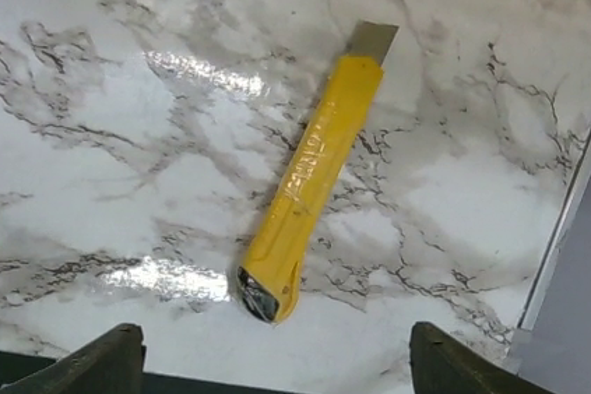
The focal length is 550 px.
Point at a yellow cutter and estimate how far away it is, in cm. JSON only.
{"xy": [275, 253], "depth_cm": 24.9}
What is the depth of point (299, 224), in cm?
25.0
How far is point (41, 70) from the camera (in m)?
0.207
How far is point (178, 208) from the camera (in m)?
0.240
